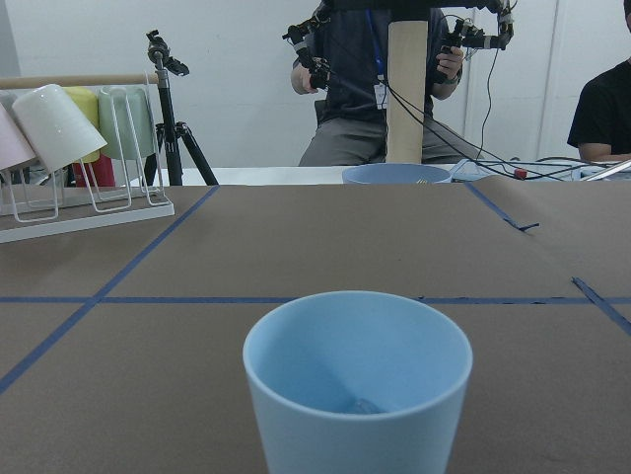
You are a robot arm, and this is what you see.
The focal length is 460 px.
Prompt: depth check: the spot at pixel (277, 414) beyond the spot at pixel (92, 240)? Answer yes or no.
Response: No

Prompt: closer to camera: the spot at pixel (581, 339) or the spot at pixel (310, 157)?
Response: The spot at pixel (581, 339)

Prompt: The spot at pixel (446, 70) or the spot at pixel (229, 110): which one is farther away from the camera?
Response: The spot at pixel (229, 110)

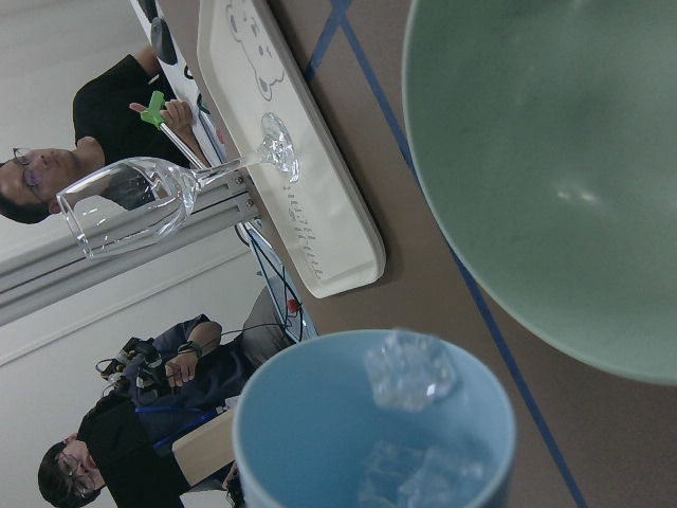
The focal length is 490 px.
Prompt: depth check: the spot at pixel (438, 41) beyond the spot at pixel (349, 198)? Answer yes or no.
Response: No

Prompt: closer to camera: the spot at pixel (552, 145) or the spot at pixel (50, 364)?
Response: The spot at pixel (552, 145)

Prompt: The spot at pixel (34, 287) or the spot at pixel (455, 167): which one is farther away from the camera?
Response: The spot at pixel (34, 287)

